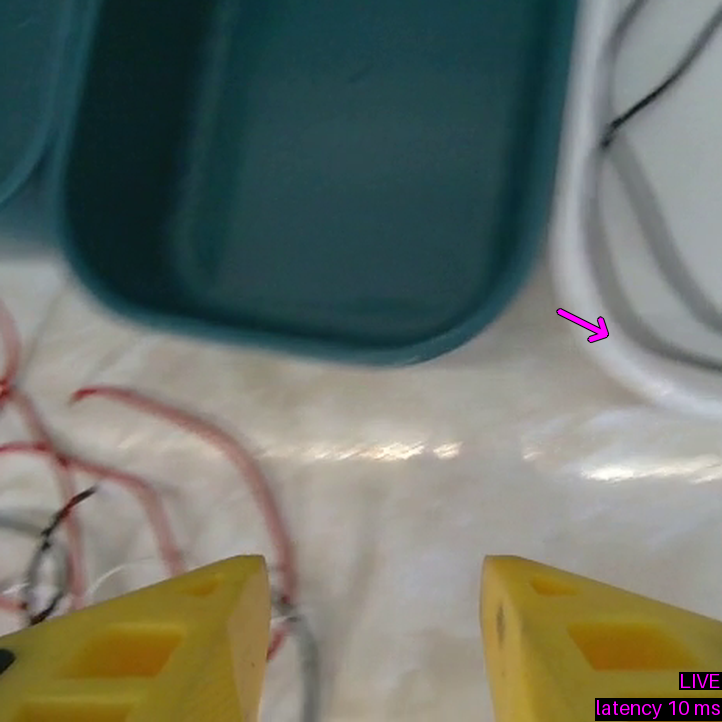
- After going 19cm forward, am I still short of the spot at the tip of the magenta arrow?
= Nope
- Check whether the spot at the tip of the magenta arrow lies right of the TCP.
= Yep
